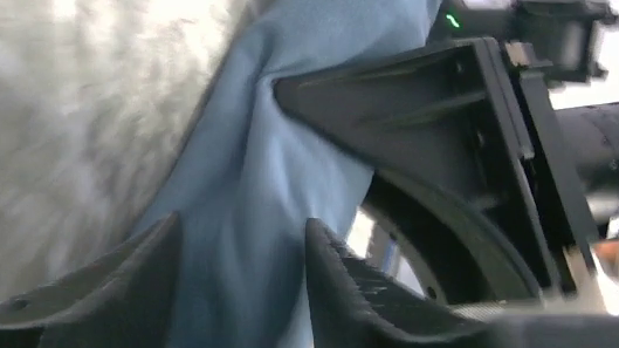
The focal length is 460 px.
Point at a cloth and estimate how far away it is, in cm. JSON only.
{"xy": [255, 174], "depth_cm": 15.8}
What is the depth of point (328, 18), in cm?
17.9
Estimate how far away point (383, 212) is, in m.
0.209
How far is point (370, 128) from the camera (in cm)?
17.2
